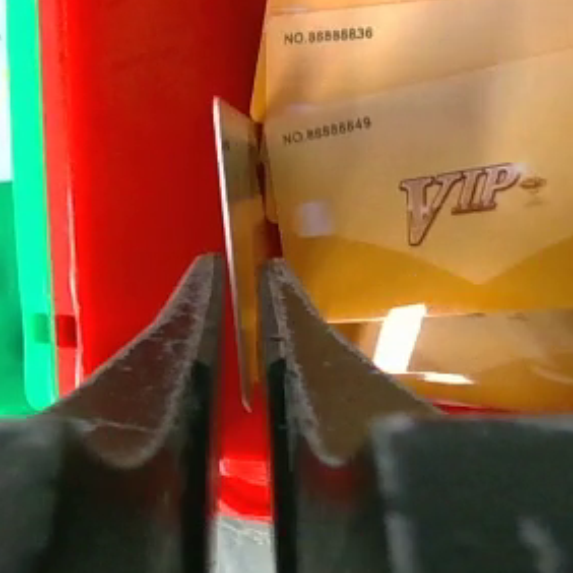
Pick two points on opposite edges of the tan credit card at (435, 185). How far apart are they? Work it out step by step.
True span ~ 5.3 cm
Endpoints: (427, 84), (447, 313)
Span in pixels = sqrt((447 - 427)**2 + (313 - 84)**2) = 230 px
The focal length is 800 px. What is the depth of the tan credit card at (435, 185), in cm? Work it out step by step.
Depth = focal length * true span / span in pixels = 800 * 5.3 / 230 = 18.4 cm
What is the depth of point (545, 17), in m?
0.169
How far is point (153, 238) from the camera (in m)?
0.182
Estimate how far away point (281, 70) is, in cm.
20.4
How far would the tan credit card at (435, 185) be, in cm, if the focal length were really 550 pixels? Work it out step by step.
Depth = focal length * true span / span in pixels = 550 * 5.3 / 230 = 12.7 cm
